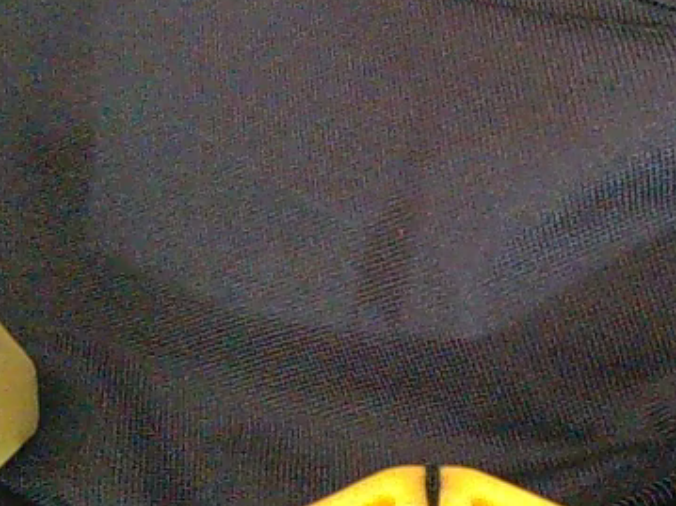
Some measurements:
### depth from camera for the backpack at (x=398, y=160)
Its depth is about 17.2 centimetres.

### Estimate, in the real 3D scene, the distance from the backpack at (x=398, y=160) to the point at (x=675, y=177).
Just about 6.2 centimetres.

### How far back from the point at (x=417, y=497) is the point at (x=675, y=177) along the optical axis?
Around 6.6 centimetres, I think.

